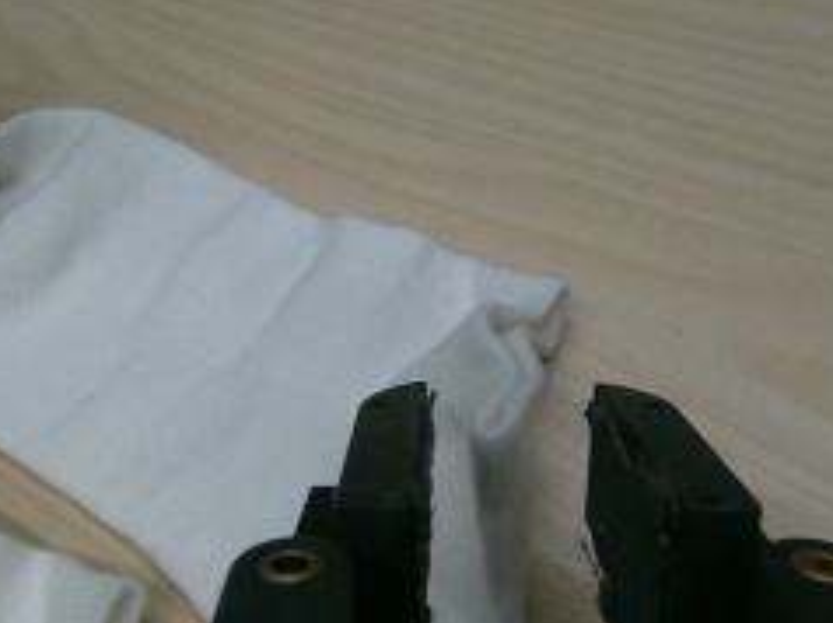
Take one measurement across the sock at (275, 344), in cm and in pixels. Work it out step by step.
Actual size ≈ 7.8 cm
Edge pixels: (127, 533), (370, 225)
Apparent size = sqrt((370 - 127)^2 + (533 - 225)^2) = 392 px
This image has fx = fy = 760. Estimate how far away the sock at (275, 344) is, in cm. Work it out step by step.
Depth = focal length * actual size / apparent size = 760 * 7.8 / 392 = 15.1 cm
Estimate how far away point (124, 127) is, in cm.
19.1
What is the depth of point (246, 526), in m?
0.125
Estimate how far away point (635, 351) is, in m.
0.150
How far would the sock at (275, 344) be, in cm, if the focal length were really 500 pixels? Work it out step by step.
Depth = focal length * actual size / apparent size = 500 * 7.8 / 392 = 9.9 cm
